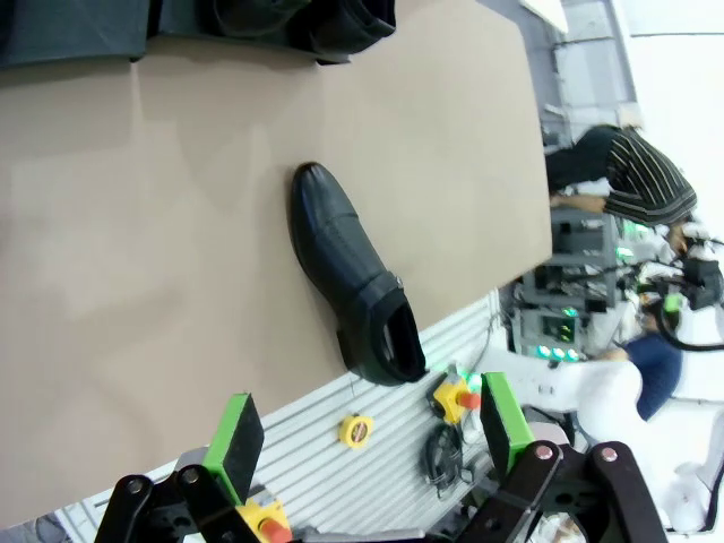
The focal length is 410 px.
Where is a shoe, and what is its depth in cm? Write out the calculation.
Pixel: (378, 336)
Opposite edges: (301, 165), (400, 383)
Size in pixels = √((400 − 301)² + (383 − 165)²) = 239 px
True size ≈ 26.6 cm
Distance from the camera = focal length × true size ÷ size in pixels = 410 × 26.6 ÷ 239 = 45.6 cm
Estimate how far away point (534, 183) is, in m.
0.882
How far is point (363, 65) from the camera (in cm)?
50.3
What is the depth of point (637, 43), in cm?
253.3
